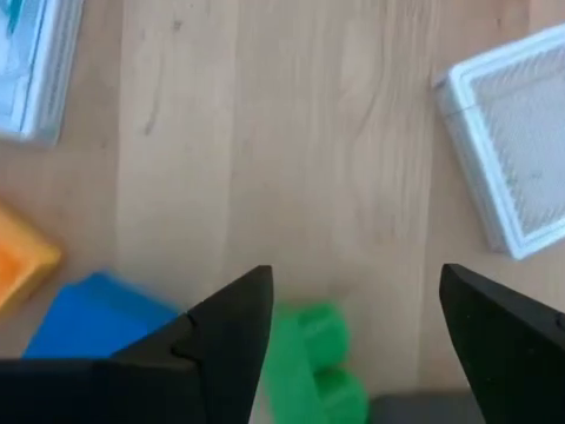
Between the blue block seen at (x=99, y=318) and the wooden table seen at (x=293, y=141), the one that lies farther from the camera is the wooden table.
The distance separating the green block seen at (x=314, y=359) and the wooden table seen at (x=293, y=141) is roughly 93 mm.
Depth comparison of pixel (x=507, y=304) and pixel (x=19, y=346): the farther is pixel (x=19, y=346).
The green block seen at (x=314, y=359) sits 150 mm from the camera.
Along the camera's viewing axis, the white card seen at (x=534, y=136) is 159 mm out.
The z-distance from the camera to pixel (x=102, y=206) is 168 mm.
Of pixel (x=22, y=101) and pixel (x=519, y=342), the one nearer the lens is pixel (x=519, y=342).
